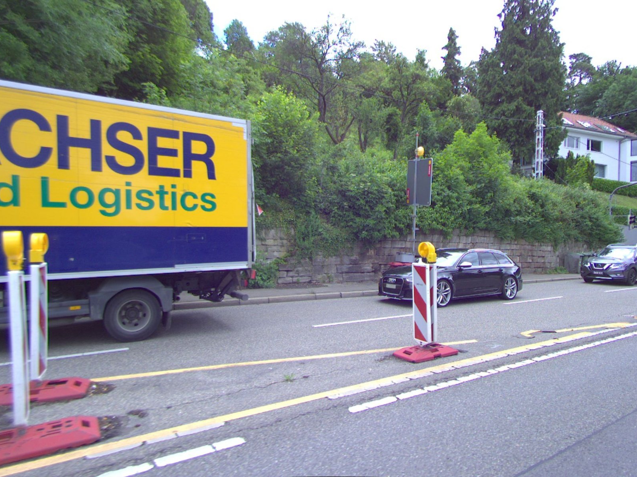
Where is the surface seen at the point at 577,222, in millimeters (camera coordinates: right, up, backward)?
(15030, 910, -22030)

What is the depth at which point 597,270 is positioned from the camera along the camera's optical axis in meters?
16.5

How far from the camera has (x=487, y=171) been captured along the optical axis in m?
17.0

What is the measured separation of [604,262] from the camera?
16064 millimetres

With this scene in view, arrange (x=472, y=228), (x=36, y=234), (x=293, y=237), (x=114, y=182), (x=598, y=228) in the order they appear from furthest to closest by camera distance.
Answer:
(x=598, y=228) > (x=472, y=228) > (x=293, y=237) > (x=114, y=182) > (x=36, y=234)

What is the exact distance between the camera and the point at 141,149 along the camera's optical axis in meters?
5.93

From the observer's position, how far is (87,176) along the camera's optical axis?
18.4 feet

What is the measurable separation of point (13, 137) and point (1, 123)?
0.68 ft

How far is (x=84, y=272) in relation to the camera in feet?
18.4

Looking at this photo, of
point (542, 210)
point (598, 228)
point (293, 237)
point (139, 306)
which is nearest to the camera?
point (139, 306)

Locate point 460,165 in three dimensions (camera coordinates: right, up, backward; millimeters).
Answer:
(6399, 3147, -17446)

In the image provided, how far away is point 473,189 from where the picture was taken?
17.2m

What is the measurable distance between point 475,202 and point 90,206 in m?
14.3

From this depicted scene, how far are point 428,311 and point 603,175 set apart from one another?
57826 millimetres

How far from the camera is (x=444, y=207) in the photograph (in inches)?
616

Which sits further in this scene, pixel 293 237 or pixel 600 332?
pixel 293 237

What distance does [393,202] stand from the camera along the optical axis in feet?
48.2

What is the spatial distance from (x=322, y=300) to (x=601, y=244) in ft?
73.7

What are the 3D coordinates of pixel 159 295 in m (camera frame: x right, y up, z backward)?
(-2.62, -0.90, -6.60)

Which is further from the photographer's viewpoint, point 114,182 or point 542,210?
point 542,210

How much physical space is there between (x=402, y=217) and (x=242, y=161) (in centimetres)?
892

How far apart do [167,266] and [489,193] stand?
15.2 m

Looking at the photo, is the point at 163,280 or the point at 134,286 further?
the point at 163,280
